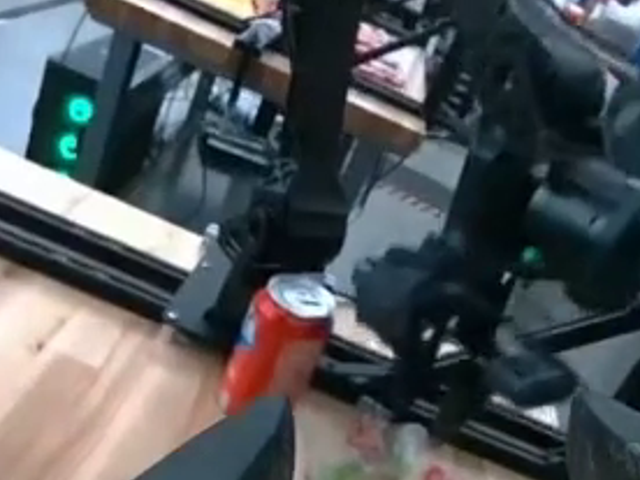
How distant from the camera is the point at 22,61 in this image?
135.65 inches

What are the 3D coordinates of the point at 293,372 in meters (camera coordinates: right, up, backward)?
(-0.020, -0.103, -0.584)

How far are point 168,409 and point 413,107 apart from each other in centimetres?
133.4

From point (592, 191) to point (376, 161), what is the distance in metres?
1.331

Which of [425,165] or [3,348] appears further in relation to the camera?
[425,165]

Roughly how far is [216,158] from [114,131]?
34.16 inches

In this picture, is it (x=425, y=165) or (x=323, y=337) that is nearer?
(x=323, y=337)

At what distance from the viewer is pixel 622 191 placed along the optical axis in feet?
1.356

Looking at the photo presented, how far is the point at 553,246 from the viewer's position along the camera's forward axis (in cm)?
42.5

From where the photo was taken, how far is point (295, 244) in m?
0.642

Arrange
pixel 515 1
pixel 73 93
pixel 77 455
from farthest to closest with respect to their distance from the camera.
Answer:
pixel 73 93
pixel 77 455
pixel 515 1

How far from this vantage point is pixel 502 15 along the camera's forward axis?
459 millimetres

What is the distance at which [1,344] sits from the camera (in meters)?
0.595

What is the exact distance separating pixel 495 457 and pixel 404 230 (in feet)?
8.982

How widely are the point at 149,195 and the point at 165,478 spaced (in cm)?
245.1

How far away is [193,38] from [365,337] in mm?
1070

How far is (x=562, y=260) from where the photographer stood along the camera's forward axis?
0.422m

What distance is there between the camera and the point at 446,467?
666 mm

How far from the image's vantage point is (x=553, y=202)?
427 mm

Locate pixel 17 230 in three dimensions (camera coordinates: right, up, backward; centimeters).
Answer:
(-27.9, 0.7, -71.7)

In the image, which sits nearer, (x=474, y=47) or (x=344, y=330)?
(x=474, y=47)

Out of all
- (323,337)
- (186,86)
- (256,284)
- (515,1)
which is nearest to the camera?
(515,1)

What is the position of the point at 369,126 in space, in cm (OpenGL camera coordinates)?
(11.4, 24.9, -168.9)
